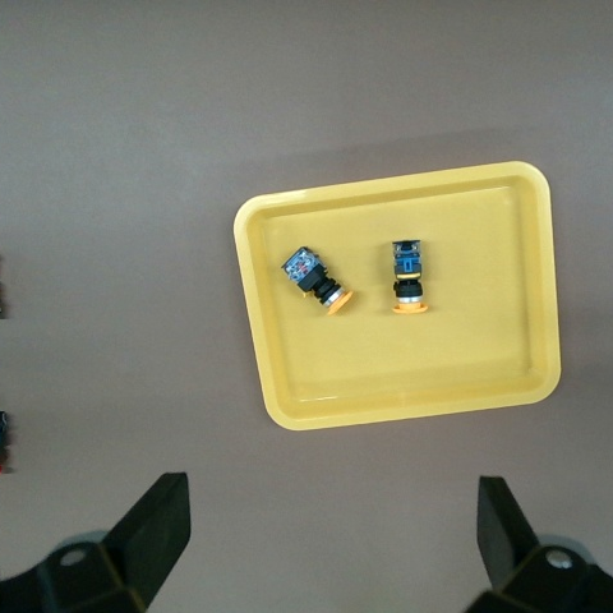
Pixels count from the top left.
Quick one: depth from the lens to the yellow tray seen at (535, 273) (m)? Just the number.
0.53

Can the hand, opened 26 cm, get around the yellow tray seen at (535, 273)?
no

